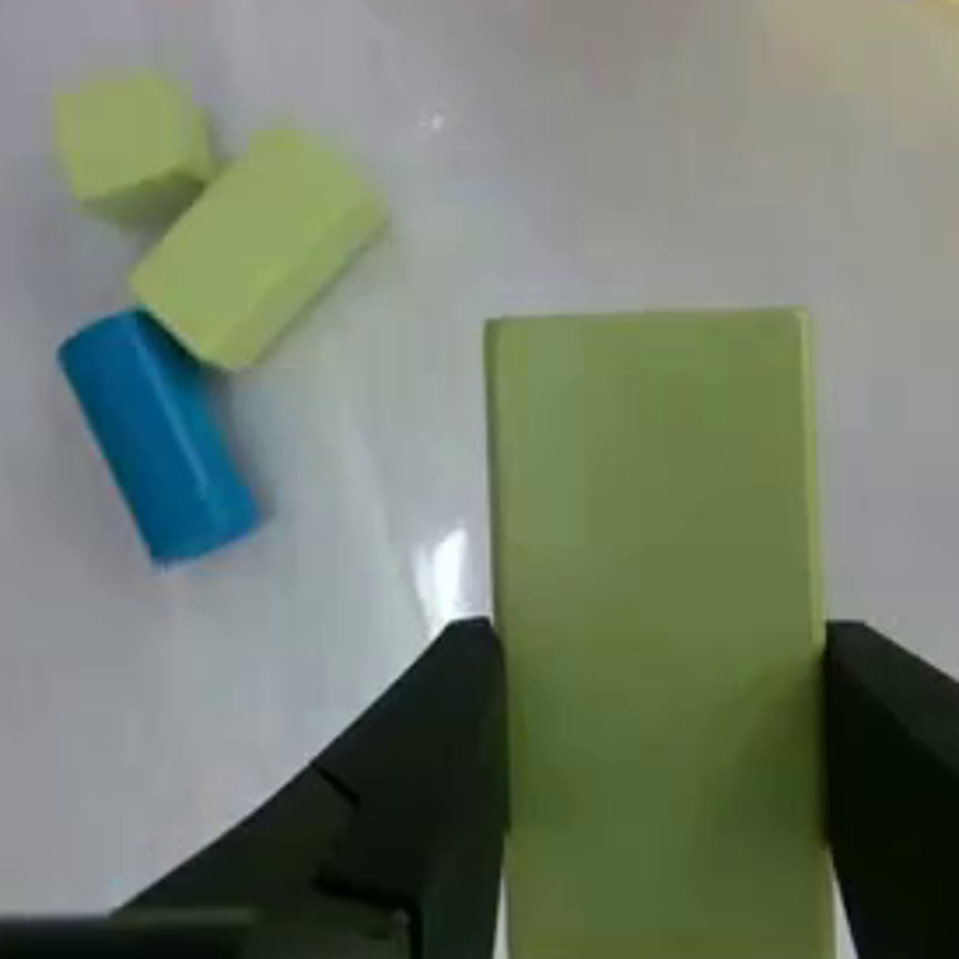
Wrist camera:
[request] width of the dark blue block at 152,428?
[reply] 2.9 centimetres.
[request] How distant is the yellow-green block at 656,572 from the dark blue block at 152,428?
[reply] 21.4 centimetres.
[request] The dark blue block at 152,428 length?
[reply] 6.5 centimetres.
